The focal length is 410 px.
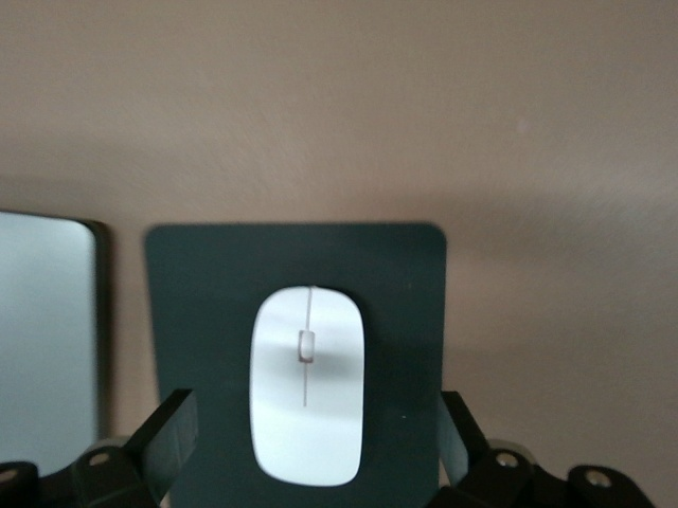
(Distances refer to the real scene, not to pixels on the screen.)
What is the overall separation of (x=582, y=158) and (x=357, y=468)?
19.7 centimetres

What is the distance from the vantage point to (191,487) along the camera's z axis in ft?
0.82

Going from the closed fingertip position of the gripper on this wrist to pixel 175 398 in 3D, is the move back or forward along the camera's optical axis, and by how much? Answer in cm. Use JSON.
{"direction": "back", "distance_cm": 2.4}

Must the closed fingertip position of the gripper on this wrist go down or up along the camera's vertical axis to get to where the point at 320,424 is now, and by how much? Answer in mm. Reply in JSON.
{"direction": "down", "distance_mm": 26}

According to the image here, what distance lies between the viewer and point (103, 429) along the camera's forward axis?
24.3cm

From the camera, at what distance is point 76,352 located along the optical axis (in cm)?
22.9

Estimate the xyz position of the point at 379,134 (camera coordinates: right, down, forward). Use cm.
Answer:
(1.9, -6.2, 20.5)

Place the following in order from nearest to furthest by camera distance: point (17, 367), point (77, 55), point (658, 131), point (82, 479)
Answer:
point (82, 479) → point (658, 131) → point (77, 55) → point (17, 367)

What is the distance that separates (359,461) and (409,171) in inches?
6.53

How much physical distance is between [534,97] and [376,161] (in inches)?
3.18

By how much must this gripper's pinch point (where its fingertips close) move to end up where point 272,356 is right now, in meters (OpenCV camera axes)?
(-0.026, -0.011, 0.049)

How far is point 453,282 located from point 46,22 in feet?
0.82

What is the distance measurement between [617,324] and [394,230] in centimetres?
12.4

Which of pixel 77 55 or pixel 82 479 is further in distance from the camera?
pixel 77 55

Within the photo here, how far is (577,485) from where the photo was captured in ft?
0.31

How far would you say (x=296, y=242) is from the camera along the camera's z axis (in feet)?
0.71

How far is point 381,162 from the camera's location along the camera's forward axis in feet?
0.68

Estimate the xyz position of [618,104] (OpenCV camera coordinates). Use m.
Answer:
(0.130, -0.073, 0.192)

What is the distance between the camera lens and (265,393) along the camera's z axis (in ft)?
0.71

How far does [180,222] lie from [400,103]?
0.432ft

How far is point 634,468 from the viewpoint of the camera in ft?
0.72

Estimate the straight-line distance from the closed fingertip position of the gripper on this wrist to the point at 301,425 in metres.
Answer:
0.06

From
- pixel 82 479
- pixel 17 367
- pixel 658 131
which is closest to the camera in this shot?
pixel 82 479

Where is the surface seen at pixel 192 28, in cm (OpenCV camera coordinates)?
(-7.6, -11.7, 20.6)

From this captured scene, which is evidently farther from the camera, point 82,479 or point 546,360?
point 546,360

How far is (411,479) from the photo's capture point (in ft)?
0.77
